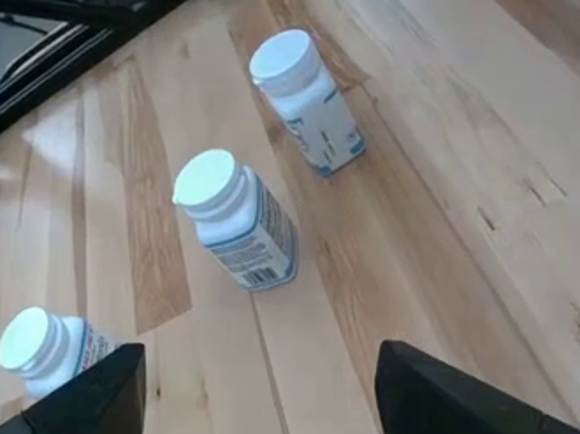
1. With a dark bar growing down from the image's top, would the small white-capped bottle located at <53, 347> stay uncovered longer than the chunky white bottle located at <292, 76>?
yes
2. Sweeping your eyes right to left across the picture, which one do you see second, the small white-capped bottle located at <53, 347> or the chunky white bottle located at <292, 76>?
the small white-capped bottle
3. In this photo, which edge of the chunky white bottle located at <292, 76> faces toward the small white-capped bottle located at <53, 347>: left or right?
left
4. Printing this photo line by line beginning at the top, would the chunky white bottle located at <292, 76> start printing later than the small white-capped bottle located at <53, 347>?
no
